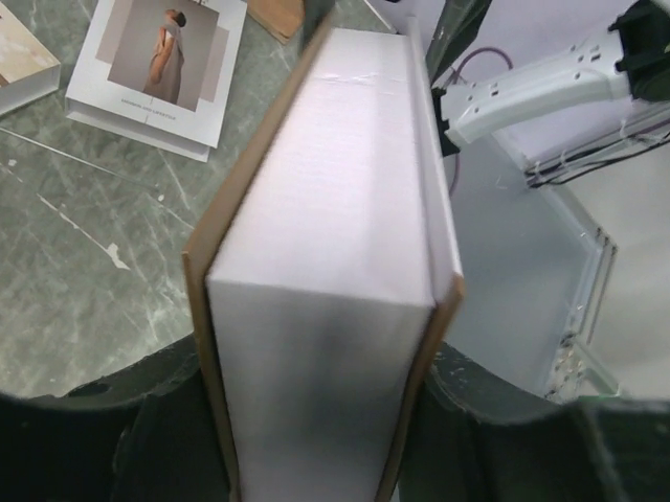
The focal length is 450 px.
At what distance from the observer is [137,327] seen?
0.47 m

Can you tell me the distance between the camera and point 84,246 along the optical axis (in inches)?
18.19

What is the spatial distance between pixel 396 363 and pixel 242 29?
649 mm

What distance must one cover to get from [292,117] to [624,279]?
1.46 m

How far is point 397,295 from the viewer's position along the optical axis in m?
0.08

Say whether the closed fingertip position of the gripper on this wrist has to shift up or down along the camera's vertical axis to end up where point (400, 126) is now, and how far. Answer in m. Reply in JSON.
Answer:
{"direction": "up", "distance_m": 0.055}

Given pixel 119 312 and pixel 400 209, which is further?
pixel 119 312

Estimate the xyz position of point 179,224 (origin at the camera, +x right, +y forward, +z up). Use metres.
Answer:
(-0.178, 0.518, 0.031)

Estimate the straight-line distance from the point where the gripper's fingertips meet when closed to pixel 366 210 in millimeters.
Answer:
59

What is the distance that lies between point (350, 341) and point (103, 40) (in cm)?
52.9

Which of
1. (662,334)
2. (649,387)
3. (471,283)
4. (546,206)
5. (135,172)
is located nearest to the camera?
(135,172)

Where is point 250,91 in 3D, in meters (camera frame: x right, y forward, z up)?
(-0.113, 0.610, 0.215)

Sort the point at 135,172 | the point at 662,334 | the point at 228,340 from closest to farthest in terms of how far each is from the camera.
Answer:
1. the point at 228,340
2. the point at 135,172
3. the point at 662,334

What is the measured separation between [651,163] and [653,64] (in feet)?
2.12

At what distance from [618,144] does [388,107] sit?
0.74 metres

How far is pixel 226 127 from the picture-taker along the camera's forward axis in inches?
22.78

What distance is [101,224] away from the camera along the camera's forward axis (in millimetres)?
476

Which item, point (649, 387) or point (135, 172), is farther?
point (649, 387)

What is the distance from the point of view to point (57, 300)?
0.44 m

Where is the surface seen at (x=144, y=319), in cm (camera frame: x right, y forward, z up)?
(-20.0, 47.5, -7.2)

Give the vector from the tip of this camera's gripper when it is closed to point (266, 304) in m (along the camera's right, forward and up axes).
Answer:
(-0.007, -0.069, 0.009)

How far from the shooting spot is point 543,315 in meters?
0.81

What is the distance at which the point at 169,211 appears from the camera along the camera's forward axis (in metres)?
0.52

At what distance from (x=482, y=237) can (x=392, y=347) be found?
2.400ft

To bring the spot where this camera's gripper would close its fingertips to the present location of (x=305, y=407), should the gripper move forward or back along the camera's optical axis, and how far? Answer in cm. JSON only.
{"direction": "back", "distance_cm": 5.3}

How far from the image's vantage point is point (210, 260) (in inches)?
3.26
